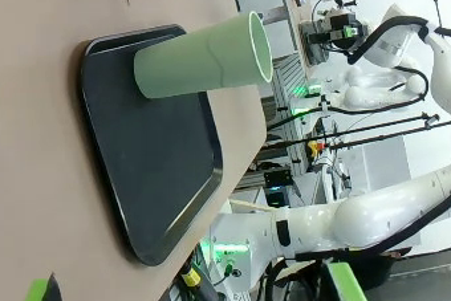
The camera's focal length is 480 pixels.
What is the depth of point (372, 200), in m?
0.934
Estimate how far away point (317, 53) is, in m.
2.444
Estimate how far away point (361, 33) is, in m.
1.117
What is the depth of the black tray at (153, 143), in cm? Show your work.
Actual size ≈ 26.4 cm
Edge pixels: (121, 35), (186, 231)
Apparent size = √((186 - 121)² + (231 - 35)²) = 206 px
Depth = focal length · actual size / apparent size = 480 · 26.4 / 206 = 61.5 cm
